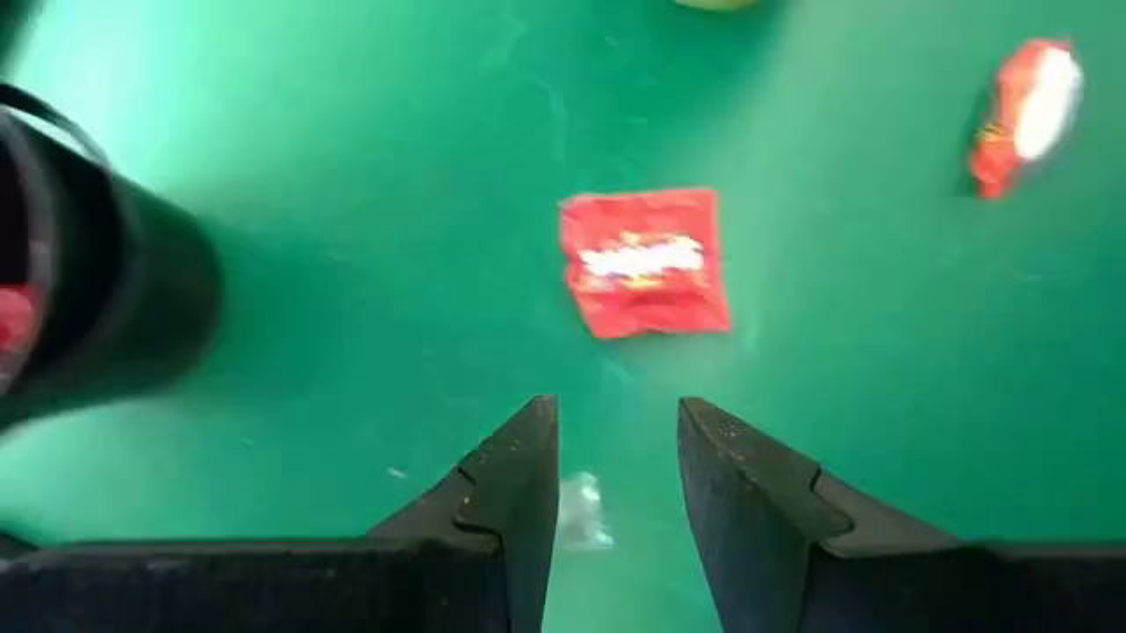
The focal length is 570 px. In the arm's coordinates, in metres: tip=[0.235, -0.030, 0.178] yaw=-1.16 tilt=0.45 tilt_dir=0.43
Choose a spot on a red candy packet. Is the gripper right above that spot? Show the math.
Red candy packet: at (639, 236)
Spot straight below the gripper: (594, 397)
Error right in the picture ≈ 0.024 m
Error up in the picture ≈ 0.080 m
Picture right, in the arm's axes = (cos(yaw), sin(yaw)) = (cos(-1.16), sin(-1.16)) = (0.399, -0.917)
Picture up, in the arm's axes = (-sin(yaw), cos(yaw)) = (0.917, 0.399)
Move = error right × picture right + error up × picture up = 0.024 × (0.399, -0.917) + 0.080 × (0.917, 0.399) = (0.083, 0.010) m
Goal = tip + move = (0.235, -0.030) + (0.083, 0.010) = (0.318, -0.020) m
Length of the move = √(0.083² + 0.010²) = 0.084 m
Lined up (within 0.02 m)? 0.084 ≥ 0.02, so no
